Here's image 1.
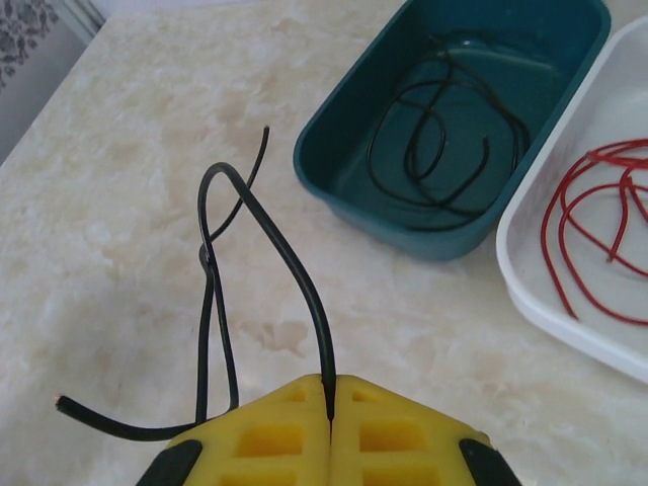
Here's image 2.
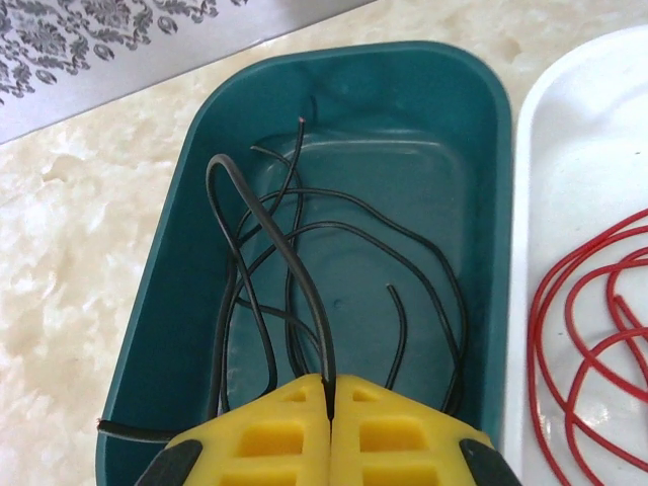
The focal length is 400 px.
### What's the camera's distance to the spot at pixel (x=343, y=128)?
In this image, the depth of the spot at pixel (x=343, y=128) is roughly 0.252 meters.

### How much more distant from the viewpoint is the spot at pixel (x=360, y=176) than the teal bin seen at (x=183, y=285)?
In this image, the spot at pixel (x=360, y=176) is behind the teal bin seen at (x=183, y=285) by roughly 0.034 meters.

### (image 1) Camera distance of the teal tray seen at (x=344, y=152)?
From the look of it, the teal tray seen at (x=344, y=152) is 0.360 meters from the camera.

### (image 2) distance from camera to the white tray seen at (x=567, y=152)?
Measured from the camera, the white tray seen at (x=567, y=152) is 0.209 meters away.

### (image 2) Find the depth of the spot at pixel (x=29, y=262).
The camera sees the spot at pixel (x=29, y=262) at a depth of 0.324 meters.

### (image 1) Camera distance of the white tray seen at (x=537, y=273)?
The white tray seen at (x=537, y=273) has a depth from the camera of 0.278 meters.

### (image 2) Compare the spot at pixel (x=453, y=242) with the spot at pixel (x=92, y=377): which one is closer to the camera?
Of the two, the spot at pixel (x=453, y=242) and the spot at pixel (x=92, y=377), the one nearest the camera is the spot at pixel (x=453, y=242).

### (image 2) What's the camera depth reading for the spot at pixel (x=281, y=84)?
Looking through the camera, the spot at pixel (x=281, y=84) is about 0.225 meters away.

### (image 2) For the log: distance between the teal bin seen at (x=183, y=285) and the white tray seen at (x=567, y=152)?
The teal bin seen at (x=183, y=285) and the white tray seen at (x=567, y=152) sit about 0.217 meters from each other.

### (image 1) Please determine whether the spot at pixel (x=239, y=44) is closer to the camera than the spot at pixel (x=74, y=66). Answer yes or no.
Yes

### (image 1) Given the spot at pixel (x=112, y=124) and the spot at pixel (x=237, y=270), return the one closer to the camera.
Depth-wise, of the spot at pixel (x=112, y=124) and the spot at pixel (x=237, y=270), the nearer is the spot at pixel (x=237, y=270).

